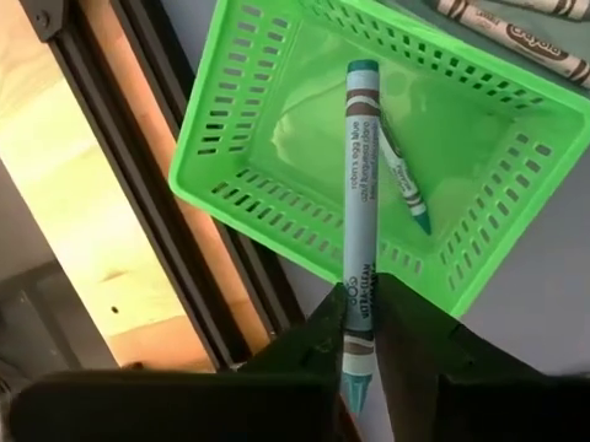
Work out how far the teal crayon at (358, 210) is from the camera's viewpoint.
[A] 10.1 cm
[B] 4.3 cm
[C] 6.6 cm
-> [A] 10.1 cm
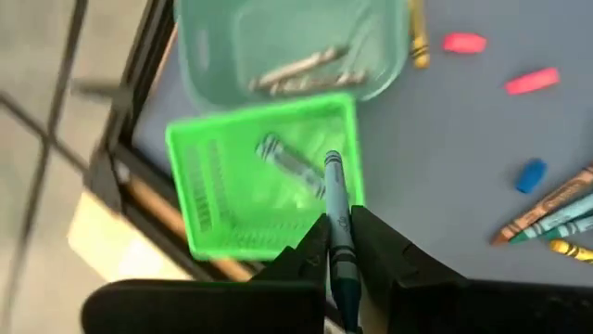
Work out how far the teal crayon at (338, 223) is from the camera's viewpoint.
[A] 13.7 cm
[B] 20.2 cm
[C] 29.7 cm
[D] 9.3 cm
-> [D] 9.3 cm
